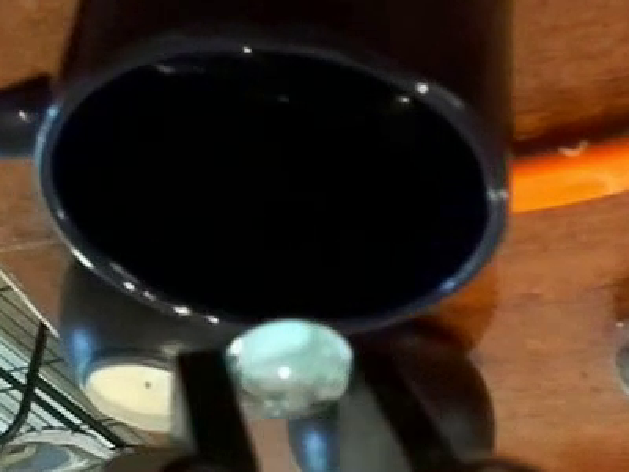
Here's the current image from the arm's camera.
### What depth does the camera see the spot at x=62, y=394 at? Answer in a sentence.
It's roughly 1.479m from the lens.

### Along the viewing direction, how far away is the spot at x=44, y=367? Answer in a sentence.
Its depth is about 1.475m.

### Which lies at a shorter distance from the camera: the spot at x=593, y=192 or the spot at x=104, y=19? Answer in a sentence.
The spot at x=104, y=19 is the nearer one.

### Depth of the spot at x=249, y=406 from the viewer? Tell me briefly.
0.165m, roughly.

